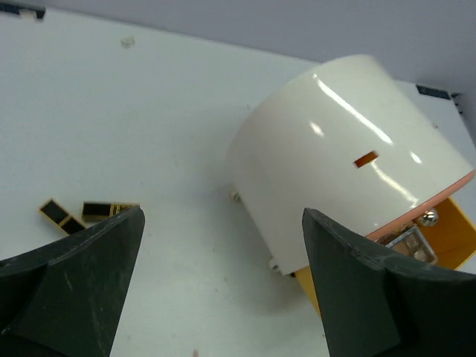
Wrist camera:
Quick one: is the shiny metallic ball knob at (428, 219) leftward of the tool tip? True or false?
False
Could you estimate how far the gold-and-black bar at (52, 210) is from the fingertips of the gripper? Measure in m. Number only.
0.323
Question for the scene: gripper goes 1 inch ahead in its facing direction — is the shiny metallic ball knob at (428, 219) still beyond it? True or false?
True
